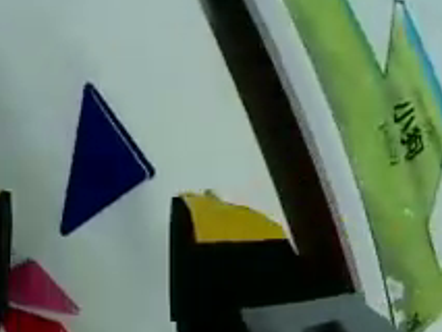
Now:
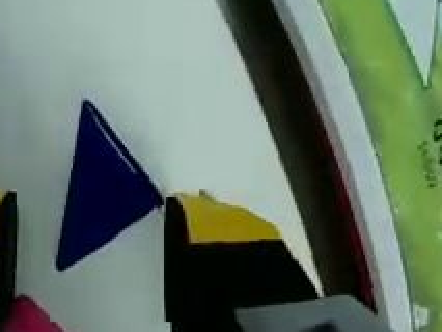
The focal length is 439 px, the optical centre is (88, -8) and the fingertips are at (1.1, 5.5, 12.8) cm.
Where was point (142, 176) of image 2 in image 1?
[135, 148]
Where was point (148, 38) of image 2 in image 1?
[138, 33]
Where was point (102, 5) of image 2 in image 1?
[99, 6]
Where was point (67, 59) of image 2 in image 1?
[70, 51]
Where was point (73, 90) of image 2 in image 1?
[75, 79]
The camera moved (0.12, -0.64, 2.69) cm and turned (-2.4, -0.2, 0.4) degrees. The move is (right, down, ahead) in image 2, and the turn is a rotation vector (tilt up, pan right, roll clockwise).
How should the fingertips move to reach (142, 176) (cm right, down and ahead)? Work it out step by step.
Match in image 1: (135, 148)
Lens distortion: noticeable, but triangulation still works here
Without the rotation = (135, 148) rotated by (2.4, 0.2, -0.4) degrees = (137, 127)
Parallax in y = 127 − 176 = -49 px
Pixels from centre = 127 − (-8) = 135 px
Depth = (focal length × move down − pixels from centre × move ahead) ÷ parallax = (439 × (-0.64) − 135 × 2.69) ÷ (-49) = (-280.96 − 363.15) ÷ (-49) = -644.11 ÷ (-49) = 13.1 cm
Right of the camera ≈ 1.7 cm
Down from the camera ≈ 5.9 cm
Offset = (right, down, depth) − fingertips = (1.7, 5.9, 13.1) − (1.1, 5.5, 12.8) = (0.6, 0.4, 0.3) cm
Would the fingertips close on that exact spot? yes
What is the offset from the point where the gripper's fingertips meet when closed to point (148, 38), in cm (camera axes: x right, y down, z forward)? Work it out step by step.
Match in image 1: (138, 33)
Lens distortion: small
Without the rotation = (138, 33) rotated by (2.4, 0.2, -0.4) degrees = (140, 14)
Parallax in y = 14 − 38 = -24 px
Pixels from centre = 14 − (-8) = 22 px
Depth = (focal length × move down − pixels from centre × move ahead) ÷ parallax = (439 × (-0.64) − 22 × 2.69) ÷ (-24) = (-280.96 − 59.18) ÷ (-24) = -340.14 ÷ (-24) = 14.2 cm
Right of the camera = (x − centre x) × depth ÷ focal length = (148 − 88) × 14.2 ÷ 439 = 1.9 cm
Down from the camera = (y − centre y) × depth ÷ focal length = (38 − (-8)) × 14.2 ÷ 439 = 1.5 cm
Offset = (right, down, depth) − fingertips = (1.9, 1.5, 14.2) − (1.1, 5.5, 12.8) = (0.8, -4.0, 1.4) cm
Would the fingertips close on that exact spot? no
